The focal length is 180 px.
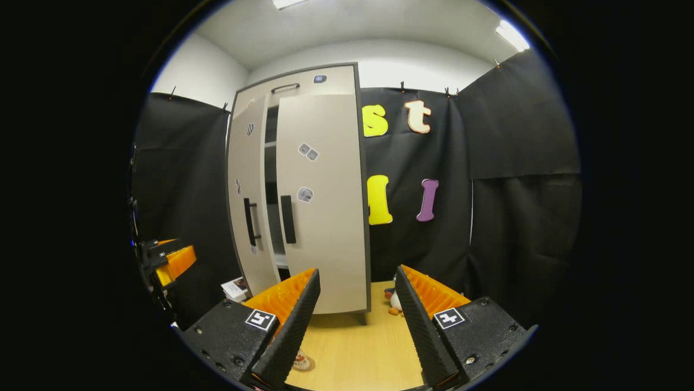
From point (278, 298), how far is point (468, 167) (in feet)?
4.502

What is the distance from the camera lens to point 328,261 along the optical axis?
1.721 ft

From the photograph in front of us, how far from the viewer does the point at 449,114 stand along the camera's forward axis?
1051mm

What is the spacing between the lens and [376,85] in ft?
3.579

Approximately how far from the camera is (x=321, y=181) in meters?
0.514

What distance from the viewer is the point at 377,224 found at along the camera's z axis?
44.30 inches

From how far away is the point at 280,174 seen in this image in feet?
1.655

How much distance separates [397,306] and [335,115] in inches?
34.96

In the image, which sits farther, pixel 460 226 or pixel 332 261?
pixel 460 226

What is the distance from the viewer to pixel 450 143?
1073 millimetres

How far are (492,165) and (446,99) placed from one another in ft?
2.245

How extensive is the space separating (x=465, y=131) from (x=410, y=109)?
17.97 inches

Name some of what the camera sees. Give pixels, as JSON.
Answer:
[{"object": "coaster", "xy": [302, 362]}]

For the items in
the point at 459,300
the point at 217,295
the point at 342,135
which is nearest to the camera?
the point at 459,300

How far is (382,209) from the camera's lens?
111.5cm

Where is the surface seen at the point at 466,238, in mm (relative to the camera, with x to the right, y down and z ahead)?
(884, 340, 1080)

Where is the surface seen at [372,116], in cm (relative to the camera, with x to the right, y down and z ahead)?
(15.9, -59.3, 107.5)

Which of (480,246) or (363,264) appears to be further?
(480,246)
